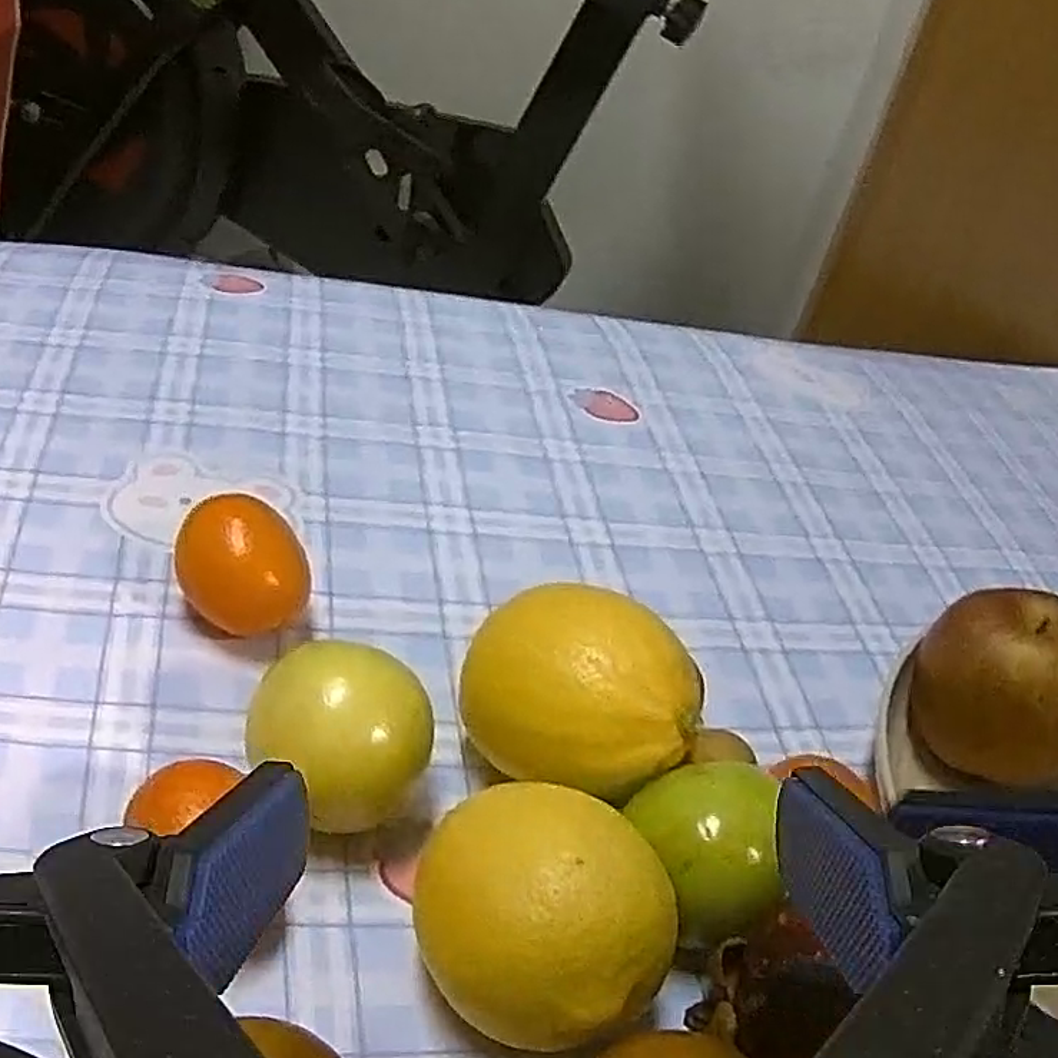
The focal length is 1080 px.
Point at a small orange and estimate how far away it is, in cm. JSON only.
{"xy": [238, 561], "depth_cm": 28.7}
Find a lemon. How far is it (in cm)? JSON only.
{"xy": [547, 916], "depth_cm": 19.9}
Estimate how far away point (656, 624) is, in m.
0.274
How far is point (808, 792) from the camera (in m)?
0.129
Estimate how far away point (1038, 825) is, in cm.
20.1
